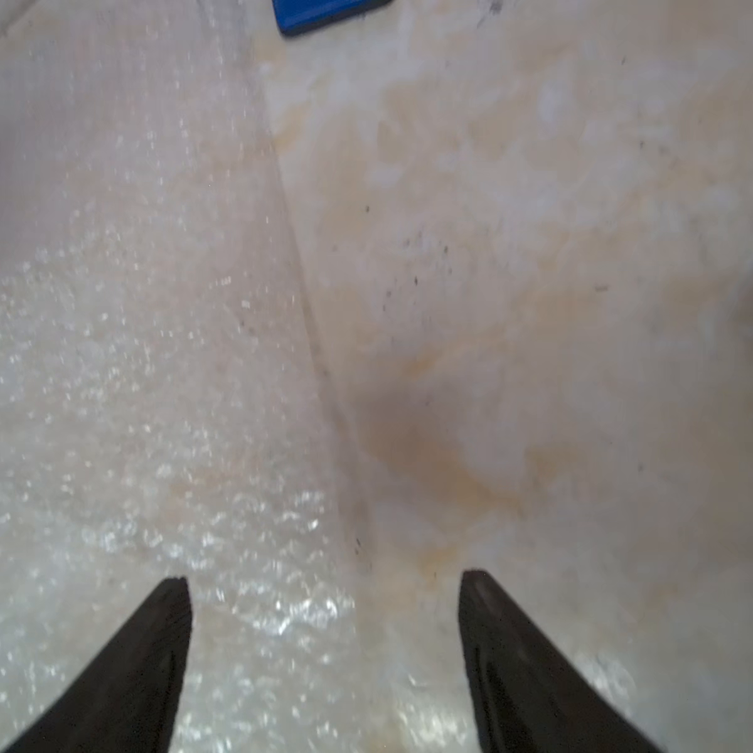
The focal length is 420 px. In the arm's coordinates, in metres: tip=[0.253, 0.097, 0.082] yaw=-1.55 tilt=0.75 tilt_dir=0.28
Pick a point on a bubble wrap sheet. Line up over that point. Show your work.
Bubble wrap sheet: at (59, 432)
Where the gripper would land: (369, 558)
Error right in the picture ~ -0.153 m
Error up in the picture ~ 0.049 m
Picture right, in the arm's axes = (cos(yaw), sin(yaw)) = (cos(-1.55), sin(-1.55)) = (0.021, -1.000)
Picture up, in the arm's axes = (-sin(yaw), cos(yaw)) = (1.000, 0.021)
Move = error right * picture right + error up * picture up = -0.153 * (0.021, -1.000) + 0.049 * (1.000, 0.021) = (0.046, 0.154) m
New position = tip + move = (0.253, 0.097) + (0.046, 0.154) = (0.299, 0.251) m
Distance to move = sqrt(0.046**2 + 0.154**2) = 0.161 m
Already lined up (within 0.02 m)? 0.161 >= 0.02, so no
